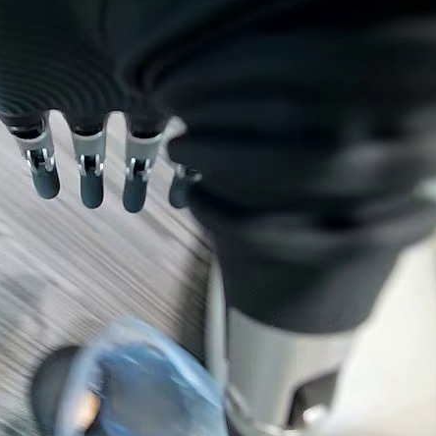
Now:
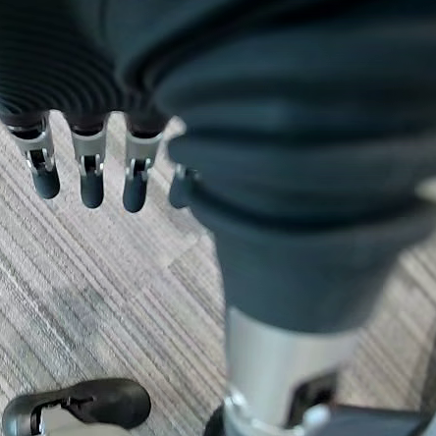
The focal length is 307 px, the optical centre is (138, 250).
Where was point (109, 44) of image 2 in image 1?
on the gripper
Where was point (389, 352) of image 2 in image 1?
[146, 290]
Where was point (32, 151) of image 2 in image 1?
on the gripper
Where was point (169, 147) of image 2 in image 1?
on the gripper
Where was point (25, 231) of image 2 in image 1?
out of view
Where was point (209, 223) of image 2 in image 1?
on the gripper
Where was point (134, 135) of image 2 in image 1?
on the gripper
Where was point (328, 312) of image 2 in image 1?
on the gripper
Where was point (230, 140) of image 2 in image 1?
on the gripper
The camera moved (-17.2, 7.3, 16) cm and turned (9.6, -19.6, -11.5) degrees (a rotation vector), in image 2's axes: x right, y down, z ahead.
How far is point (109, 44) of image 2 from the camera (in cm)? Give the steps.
Match in image 1: it moves with the camera, so can't triangulate
Estimated depth ≈ 6.2 cm
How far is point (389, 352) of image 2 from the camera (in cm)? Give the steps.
Match in image 1: (146, 290)
Lens distortion: small
Without the rotation = (146, 290) rotated by (-9.6, 19.6, 11.5) degrees = (243, 361)
Parallax in x = 243 - 389 = -146 px
Pixels from centre = 243 - 138 = 105 px
Depth = (focal length · move right - pixels from centre · move ahead) / parallax = (307 · (-17.2) - 105 · 16) / (-146) = (-5280.4 - 1680) / (-146) = -6960.4 / (-146) = 47.7 cm
